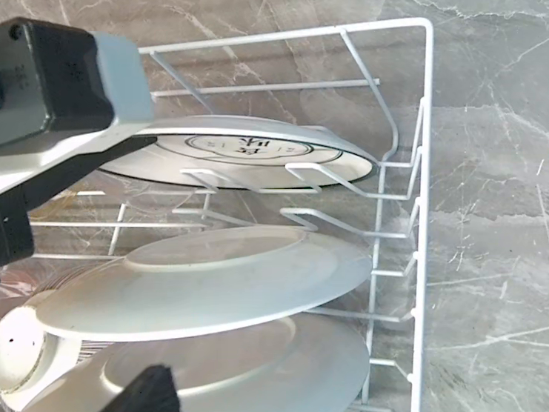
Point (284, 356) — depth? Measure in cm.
28.9 cm
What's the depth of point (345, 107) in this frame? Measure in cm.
41.3 cm
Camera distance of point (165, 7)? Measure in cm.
54.6 cm
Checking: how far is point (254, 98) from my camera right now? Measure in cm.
46.2 cm
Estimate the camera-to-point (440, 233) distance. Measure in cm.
34.9 cm
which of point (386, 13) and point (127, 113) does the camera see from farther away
point (386, 13)
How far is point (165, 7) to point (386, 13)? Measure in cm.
24.9 cm
